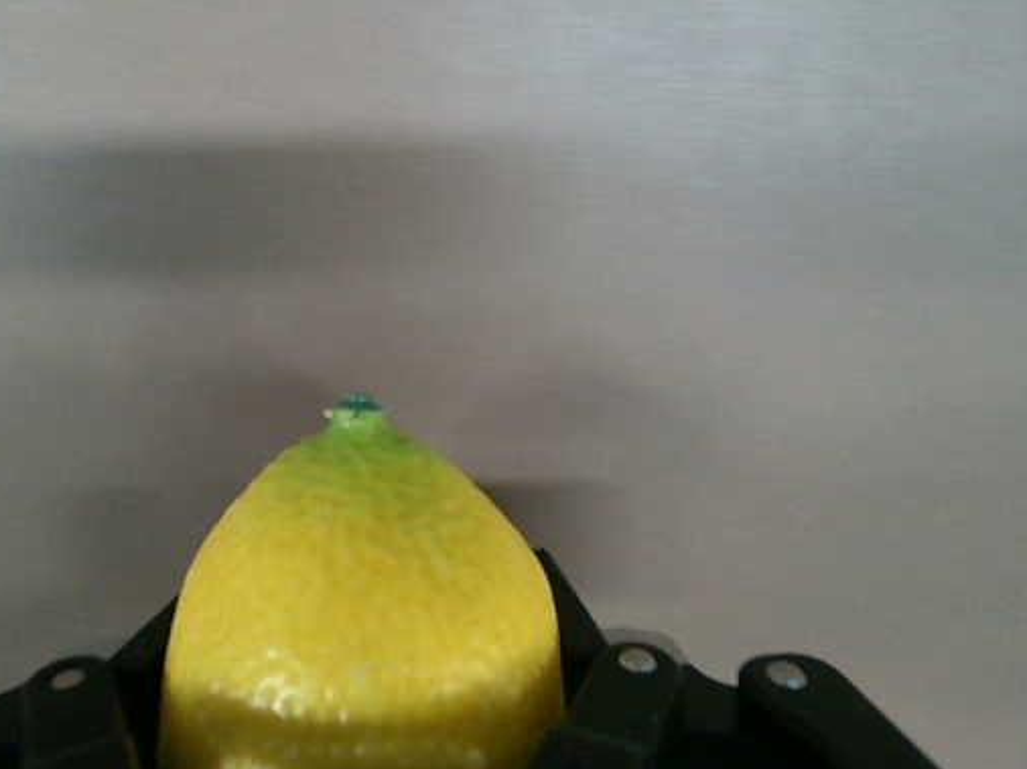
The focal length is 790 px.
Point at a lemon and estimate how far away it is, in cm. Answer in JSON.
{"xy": [364, 621], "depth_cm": 9.6}
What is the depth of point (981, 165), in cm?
16.9
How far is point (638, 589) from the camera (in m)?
0.192
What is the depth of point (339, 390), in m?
0.184
